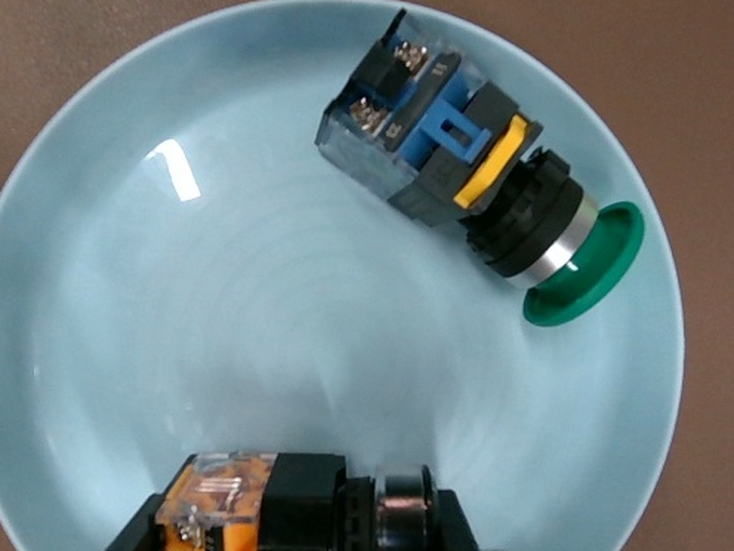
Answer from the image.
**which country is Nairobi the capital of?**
Kenya

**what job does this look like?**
Probably picking up or placing a push-button switch

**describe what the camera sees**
A light blue plate on a brown surface with a green-capped push-button switch on it, and a black and orange device with a clear cover at the bottom edge.

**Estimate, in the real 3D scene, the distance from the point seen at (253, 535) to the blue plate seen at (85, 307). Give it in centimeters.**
7.8

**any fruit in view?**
No, none

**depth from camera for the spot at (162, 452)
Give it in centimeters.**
15.8

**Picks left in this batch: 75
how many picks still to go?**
75 picks

